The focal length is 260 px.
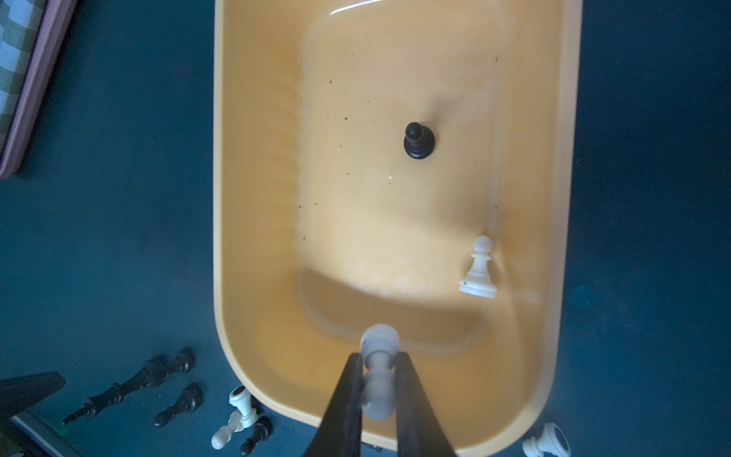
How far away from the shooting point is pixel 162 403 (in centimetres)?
25.7

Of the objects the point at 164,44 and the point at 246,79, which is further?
the point at 164,44

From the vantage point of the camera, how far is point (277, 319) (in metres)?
0.168

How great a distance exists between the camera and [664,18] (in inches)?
5.35

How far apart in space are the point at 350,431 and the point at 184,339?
26.1cm

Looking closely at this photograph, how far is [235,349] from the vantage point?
5.55 inches

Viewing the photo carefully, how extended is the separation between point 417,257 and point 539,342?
0.084 metres

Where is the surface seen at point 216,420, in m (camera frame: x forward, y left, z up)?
(0.238, 0.142, -0.170)

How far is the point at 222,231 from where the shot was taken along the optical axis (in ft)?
0.452

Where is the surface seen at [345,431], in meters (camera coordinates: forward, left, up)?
(0.061, 0.006, -0.046)

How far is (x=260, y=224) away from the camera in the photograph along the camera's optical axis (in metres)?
0.161

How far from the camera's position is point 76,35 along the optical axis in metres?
0.279

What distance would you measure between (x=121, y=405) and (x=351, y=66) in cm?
39.5

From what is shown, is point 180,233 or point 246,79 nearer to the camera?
point 246,79

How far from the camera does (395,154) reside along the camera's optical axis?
0.176 metres

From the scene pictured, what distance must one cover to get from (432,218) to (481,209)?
0.101 ft

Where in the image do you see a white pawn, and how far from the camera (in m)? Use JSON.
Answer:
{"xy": [479, 269], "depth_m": 0.152}

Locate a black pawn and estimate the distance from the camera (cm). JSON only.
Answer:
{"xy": [419, 140], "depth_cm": 15.2}

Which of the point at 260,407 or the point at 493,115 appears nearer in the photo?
the point at 493,115
